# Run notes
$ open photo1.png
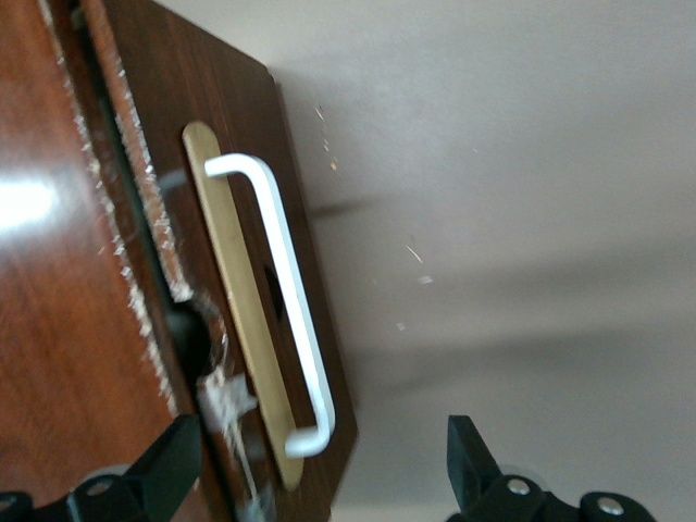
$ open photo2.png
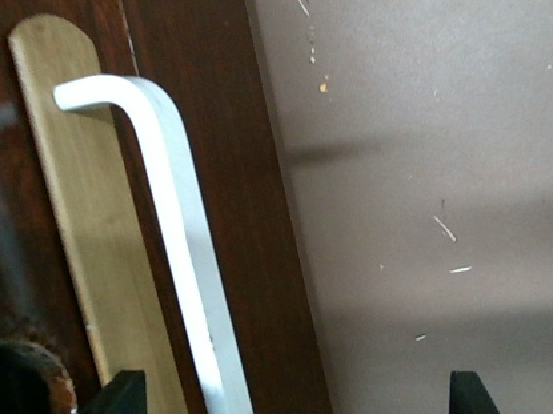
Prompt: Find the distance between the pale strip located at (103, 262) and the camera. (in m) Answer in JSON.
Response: {"answer_m": 0.157}

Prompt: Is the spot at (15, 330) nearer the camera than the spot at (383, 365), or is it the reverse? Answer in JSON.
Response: {"answer": "spot at (15, 330)"}

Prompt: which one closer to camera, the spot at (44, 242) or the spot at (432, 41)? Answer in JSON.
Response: {"answer": "spot at (44, 242)"}

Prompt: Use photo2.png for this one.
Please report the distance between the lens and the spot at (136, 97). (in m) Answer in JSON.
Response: {"answer_m": 0.144}

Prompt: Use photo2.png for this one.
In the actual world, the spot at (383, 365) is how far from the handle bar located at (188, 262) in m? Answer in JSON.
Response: {"answer_m": 0.194}

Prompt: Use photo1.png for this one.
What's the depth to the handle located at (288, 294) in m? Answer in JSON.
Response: {"answer_m": 0.216}

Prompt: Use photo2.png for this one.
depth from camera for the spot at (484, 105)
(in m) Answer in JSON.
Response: {"answer_m": 0.248}

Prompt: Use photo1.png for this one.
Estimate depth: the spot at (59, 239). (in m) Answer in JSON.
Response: {"answer_m": 0.179}

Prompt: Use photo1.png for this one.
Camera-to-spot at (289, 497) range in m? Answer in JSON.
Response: {"answer_m": 0.238}

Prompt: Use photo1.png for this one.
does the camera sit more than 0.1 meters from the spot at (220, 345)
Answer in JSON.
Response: {"answer": true}

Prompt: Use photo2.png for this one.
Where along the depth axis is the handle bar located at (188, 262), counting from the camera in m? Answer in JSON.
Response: {"answer_m": 0.147}

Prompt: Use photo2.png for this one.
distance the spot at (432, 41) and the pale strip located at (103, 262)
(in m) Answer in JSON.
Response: {"answer_m": 0.189}

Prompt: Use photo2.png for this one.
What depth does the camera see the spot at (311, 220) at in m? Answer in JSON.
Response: {"answer_m": 0.303}

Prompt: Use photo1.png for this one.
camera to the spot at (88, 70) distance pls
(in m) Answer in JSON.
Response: {"answer_m": 0.168}

